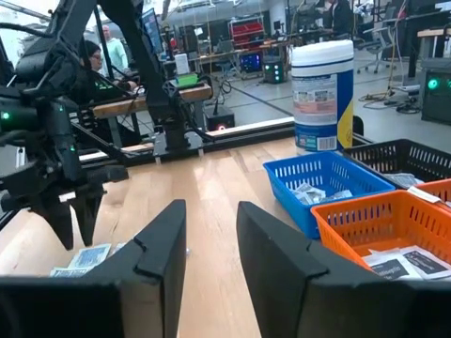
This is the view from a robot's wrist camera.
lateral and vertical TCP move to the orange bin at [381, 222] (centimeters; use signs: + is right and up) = +22.7, -13.0
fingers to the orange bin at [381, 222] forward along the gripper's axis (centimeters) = 22.3
